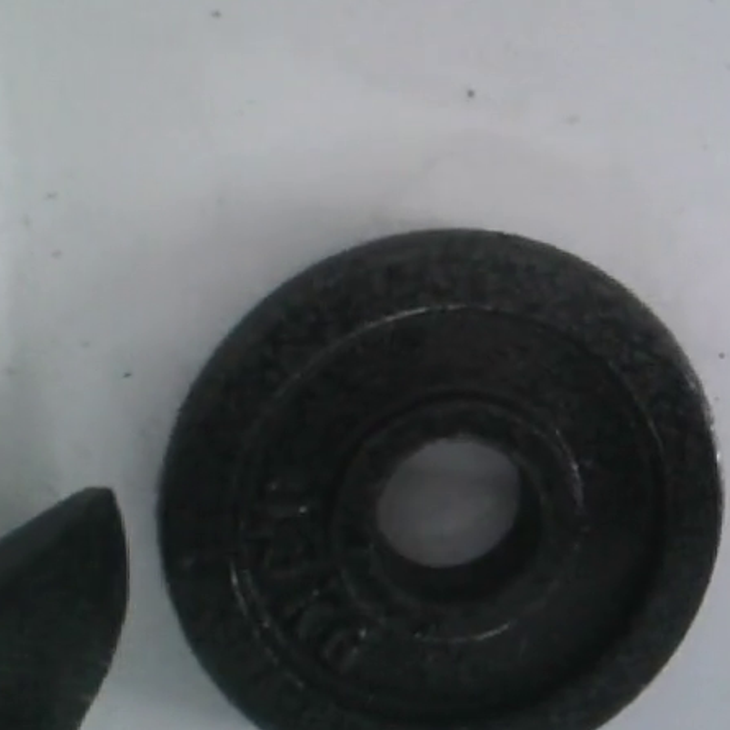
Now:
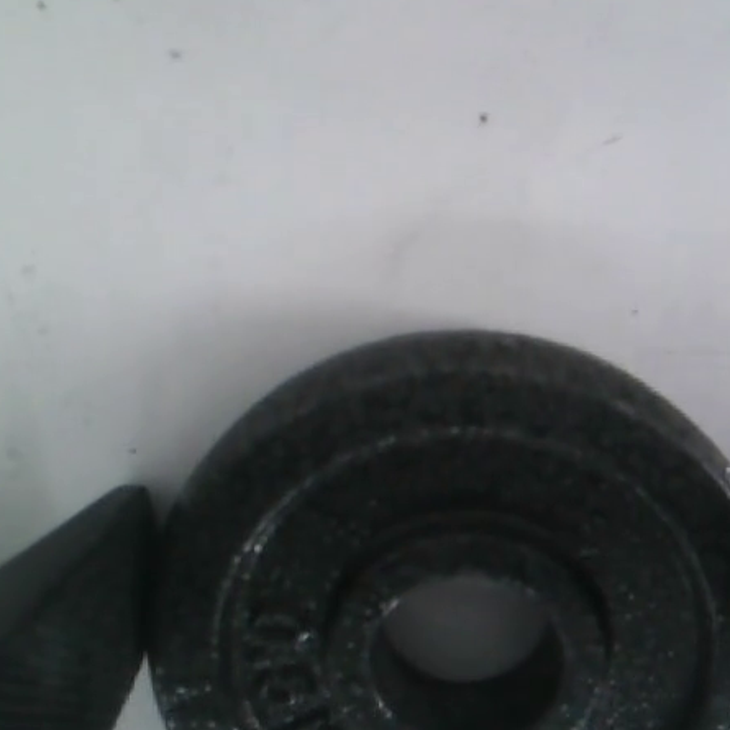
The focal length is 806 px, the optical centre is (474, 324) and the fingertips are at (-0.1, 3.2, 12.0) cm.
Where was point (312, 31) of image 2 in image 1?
[334, 9]
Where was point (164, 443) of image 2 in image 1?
[163, 360]
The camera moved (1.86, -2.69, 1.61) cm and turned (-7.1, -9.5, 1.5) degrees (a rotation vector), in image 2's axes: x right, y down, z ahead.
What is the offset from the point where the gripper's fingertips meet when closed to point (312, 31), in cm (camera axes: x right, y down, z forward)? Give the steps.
In image 1: (334, 9)
Lens distortion: small
Corrected for the turn = (334, 9) rotated by (7.1, 9.5, -1.5) degrees = (455, -104)
Disparity in x = 455 − 312 = 143 px
Pixels from centre = 455 − 474 = -19 px
Depth = (focal length × move right − pixels from centre × move ahead) / disparity = (806 × 1.86 − (-19) × 1.61) / 143 = (1499.16 − (-30.59)) / 143 = 1529.75 / 143 = 10.7 cm
Right of the camera = (x − centre x) × depth / focal length = (312 − 474) × 10.7 / 806 = -2.2 cm
Down from the camera = (y − centre y) × depth / focal length = (31 − 324) × 10.7 / 806 = -3.9 cm
From the fingertips = (right, down, depth) − fingertips = (-2.2, -3.9, 10.7) − (-0.1, 3.2, 12.0) = (-2.1, -7.1, -1.3) cm
Is that point where the fingertips would close? no
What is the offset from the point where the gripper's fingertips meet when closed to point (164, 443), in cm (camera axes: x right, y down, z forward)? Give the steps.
In image 1: (163, 360)
Lens distortion: small
Corrected for the turn = (163, 360) rotated by (7.1, 9.5, -1.5) degrees = (308, 266)
Disparity in y = 266 − 443 = -177 px
Pixels from centre = 266 − 324 = -58 px
Depth = (focal length × move down − pixels from centre × move ahead) / disparity = (806 × (-2.69) − (-58) × 1.61) / (-177) = (-2168.14 − (-93.38)) / (-177) = -2074.76 / (-177) = 11.7 cm
Right of the camera = (x − centre x) × depth / focal length = (164 − 474) × 11.7 / 806 = -4.5 cm
Down from the camera = (y − centre y) × depth / focal length = (443 − 324) × 11.7 / 806 = 1.7 cm
From the fingertips = (right, down, depth) − fingertips = (-4.5, 1.7, 11.7) − (-0.1, 3.2, 12.0) = (-4.4, -1.5, -0.3) cm
Is that point where the fingertips would close? maybe
